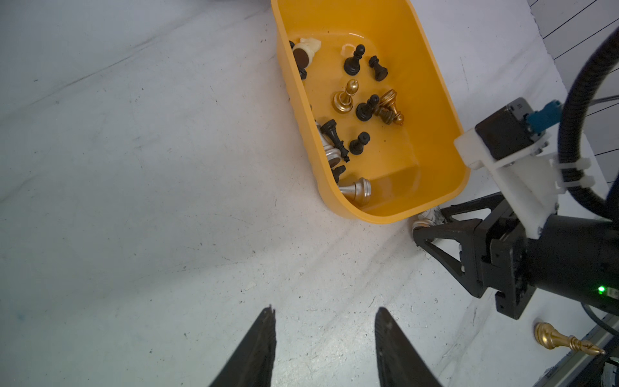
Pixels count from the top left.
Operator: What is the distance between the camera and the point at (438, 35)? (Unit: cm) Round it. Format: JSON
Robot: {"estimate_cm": 35}
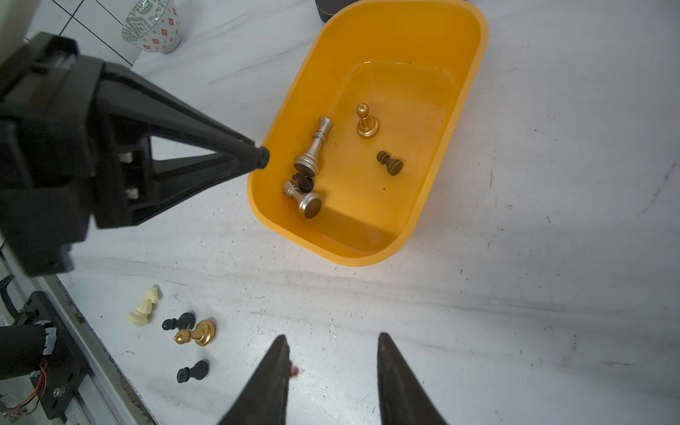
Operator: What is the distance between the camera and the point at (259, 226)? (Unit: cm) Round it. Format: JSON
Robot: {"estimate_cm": 29}
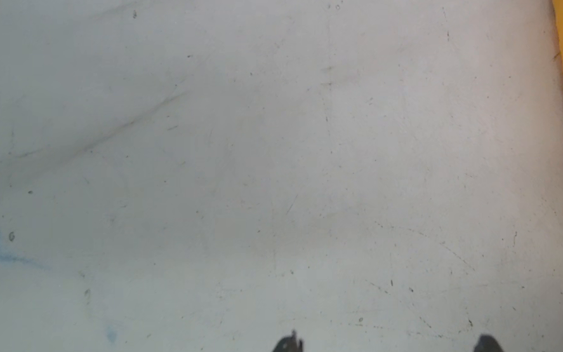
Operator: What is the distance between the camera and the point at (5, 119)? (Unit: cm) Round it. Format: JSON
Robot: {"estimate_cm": 20}
